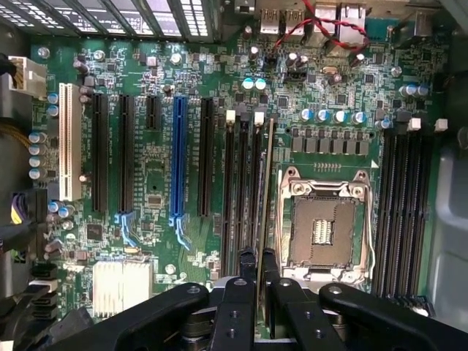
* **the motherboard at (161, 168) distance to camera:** 0.226 meters
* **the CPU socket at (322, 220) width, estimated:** 0.075 meters
